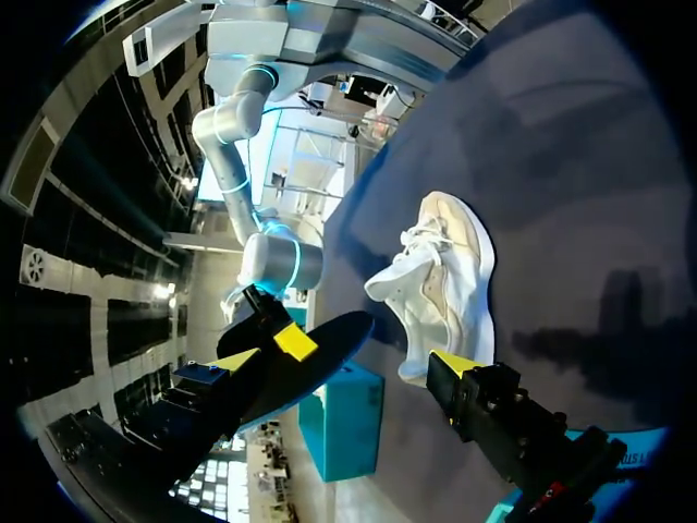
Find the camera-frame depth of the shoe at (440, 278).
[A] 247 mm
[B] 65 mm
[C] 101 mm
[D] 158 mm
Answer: A
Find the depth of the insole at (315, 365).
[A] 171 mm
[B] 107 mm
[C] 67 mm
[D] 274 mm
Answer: A
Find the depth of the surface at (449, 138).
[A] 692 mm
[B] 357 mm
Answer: B
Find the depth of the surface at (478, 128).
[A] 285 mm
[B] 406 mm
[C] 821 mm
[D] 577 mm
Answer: A
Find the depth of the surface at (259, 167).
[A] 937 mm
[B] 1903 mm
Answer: B
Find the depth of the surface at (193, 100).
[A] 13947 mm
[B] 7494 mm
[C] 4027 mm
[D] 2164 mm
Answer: C
